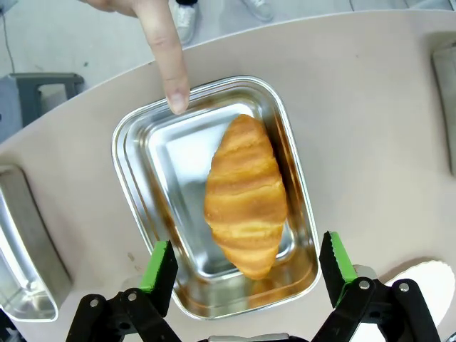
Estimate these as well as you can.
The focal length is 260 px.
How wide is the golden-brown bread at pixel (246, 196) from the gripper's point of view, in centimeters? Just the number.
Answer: 6.7
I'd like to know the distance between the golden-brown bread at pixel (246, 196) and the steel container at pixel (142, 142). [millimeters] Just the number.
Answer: 99
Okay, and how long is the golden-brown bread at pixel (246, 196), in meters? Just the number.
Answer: 0.116
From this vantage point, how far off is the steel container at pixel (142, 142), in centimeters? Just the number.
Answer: 21.3
